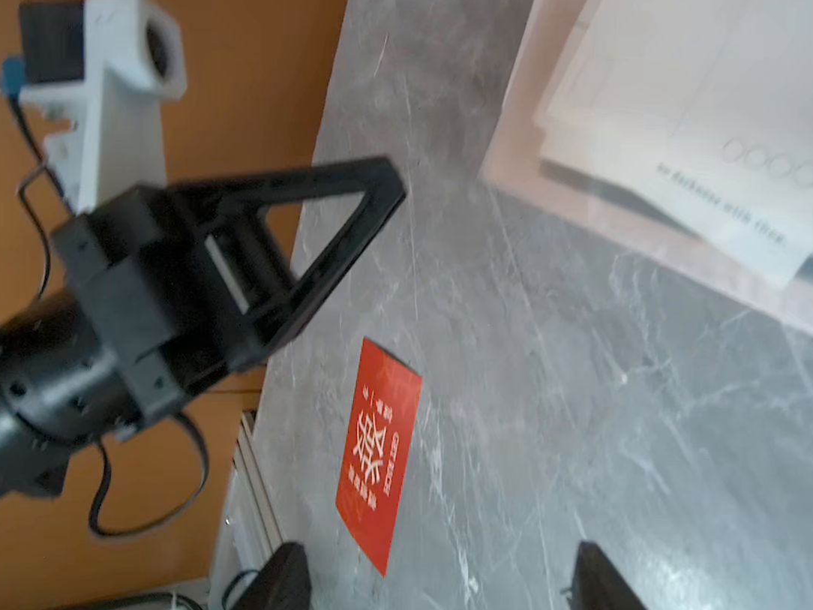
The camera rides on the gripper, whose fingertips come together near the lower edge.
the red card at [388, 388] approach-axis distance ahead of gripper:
24.4 cm
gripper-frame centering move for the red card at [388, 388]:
3.8 cm to the left; 14.8 cm down
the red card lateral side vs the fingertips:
left
